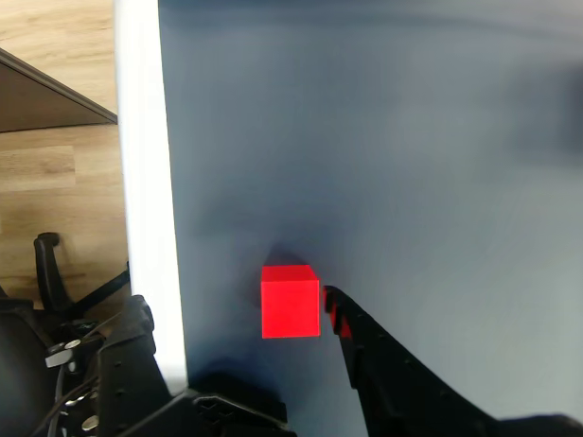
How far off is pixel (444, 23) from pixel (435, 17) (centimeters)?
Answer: About 0.8 cm, straight-line.
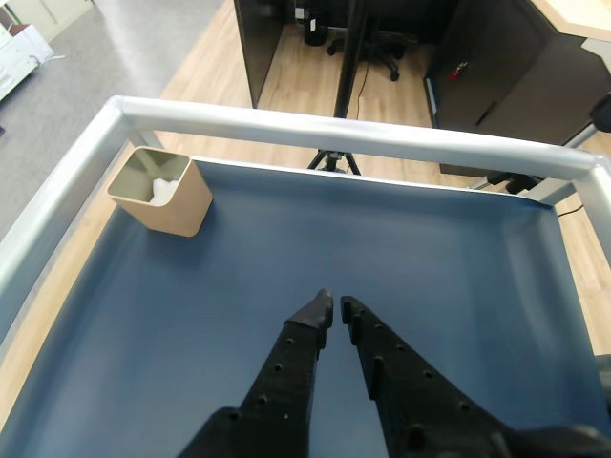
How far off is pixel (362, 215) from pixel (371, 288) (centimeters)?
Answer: About 10.1 cm, straight-line.
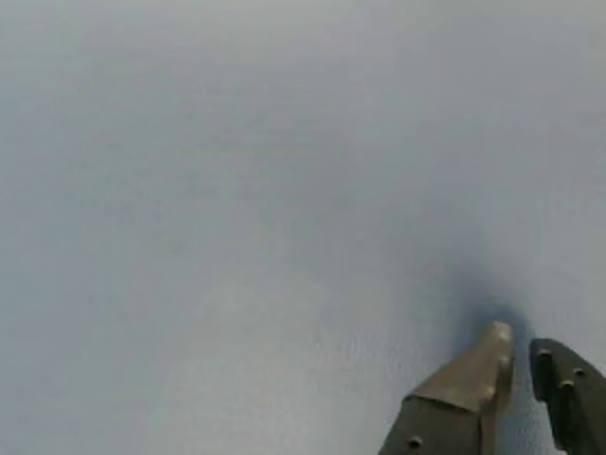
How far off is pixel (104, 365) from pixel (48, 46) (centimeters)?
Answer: About 8.9 cm, straight-line.
